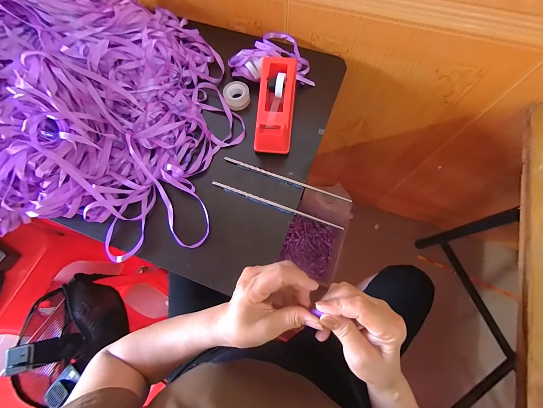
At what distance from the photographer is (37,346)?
506mm

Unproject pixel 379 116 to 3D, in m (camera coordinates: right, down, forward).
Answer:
(0.286, -0.232, 0.633)

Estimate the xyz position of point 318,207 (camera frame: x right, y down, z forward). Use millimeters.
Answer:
(210, 16, 1075)

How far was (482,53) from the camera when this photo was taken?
0.430 m

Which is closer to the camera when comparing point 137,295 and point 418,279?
point 418,279

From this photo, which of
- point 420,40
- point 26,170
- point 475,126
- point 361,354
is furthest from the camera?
point 475,126

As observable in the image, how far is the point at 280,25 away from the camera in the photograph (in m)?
0.503

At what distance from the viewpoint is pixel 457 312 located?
43.13 inches

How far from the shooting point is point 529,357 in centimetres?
33.2

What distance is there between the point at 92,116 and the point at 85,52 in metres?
0.113

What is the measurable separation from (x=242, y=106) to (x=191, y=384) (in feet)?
1.435

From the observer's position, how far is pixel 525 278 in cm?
36.8

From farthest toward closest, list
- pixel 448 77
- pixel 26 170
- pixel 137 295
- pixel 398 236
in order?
pixel 398 236 > pixel 137 295 > pixel 448 77 > pixel 26 170

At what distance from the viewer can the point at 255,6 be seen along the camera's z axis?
1.600 feet

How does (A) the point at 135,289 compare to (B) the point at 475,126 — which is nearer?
(B) the point at 475,126

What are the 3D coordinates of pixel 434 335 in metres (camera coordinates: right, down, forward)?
(0.765, 0.619, 1.126)

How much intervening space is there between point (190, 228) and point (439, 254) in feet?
3.773

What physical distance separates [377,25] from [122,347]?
67.4 cm

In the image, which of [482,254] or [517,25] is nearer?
[517,25]

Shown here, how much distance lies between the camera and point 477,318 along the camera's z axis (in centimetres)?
103.5

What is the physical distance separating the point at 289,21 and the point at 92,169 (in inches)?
18.43

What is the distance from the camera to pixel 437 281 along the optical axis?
1.126m

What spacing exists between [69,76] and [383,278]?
0.747m
